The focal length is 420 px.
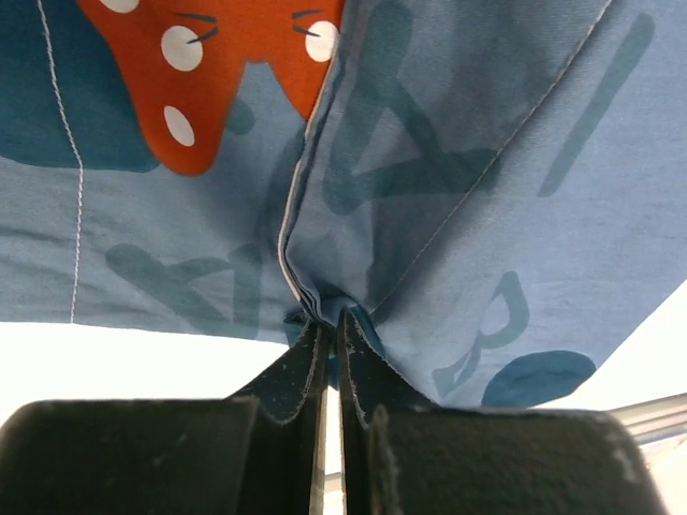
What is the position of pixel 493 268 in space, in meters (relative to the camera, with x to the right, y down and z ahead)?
(0.048, 0.002, 0.135)

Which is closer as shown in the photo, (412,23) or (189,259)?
(412,23)

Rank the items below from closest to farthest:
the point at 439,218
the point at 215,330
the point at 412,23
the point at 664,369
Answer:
the point at 412,23 → the point at 439,218 → the point at 215,330 → the point at 664,369

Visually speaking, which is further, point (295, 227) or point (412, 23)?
point (295, 227)

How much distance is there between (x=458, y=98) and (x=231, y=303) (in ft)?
0.327

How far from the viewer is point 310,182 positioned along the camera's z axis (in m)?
0.132

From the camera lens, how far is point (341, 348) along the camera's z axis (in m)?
0.111

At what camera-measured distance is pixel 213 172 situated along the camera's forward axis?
12.3 centimetres

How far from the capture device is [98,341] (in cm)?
14.7

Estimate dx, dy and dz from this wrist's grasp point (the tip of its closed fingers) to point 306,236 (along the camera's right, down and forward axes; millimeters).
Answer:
(-9, -28, -7)

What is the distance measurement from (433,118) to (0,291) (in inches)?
5.32

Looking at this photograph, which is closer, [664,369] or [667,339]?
[667,339]

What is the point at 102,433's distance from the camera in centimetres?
3.2

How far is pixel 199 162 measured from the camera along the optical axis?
0.120m

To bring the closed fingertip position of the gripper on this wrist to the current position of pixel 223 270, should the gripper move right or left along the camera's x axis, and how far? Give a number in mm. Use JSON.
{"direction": "left", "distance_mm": 37}

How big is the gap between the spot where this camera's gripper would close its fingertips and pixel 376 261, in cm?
2.5

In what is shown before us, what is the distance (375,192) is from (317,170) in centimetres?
2.0

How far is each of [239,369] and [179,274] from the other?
0.059 m

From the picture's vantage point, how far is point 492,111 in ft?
0.348

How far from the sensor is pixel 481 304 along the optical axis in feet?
0.482

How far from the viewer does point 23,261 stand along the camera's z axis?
12.0 cm

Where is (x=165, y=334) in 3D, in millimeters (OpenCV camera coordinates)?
(-65, 27, 154)

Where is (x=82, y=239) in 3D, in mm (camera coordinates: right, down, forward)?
(-77, -6, 122)

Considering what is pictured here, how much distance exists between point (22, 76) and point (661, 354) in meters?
0.408

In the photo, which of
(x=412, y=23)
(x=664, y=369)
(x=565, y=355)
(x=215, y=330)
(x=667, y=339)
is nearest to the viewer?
(x=412, y=23)

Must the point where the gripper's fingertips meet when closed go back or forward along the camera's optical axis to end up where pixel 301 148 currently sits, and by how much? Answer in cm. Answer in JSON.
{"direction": "back", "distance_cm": 2.3}
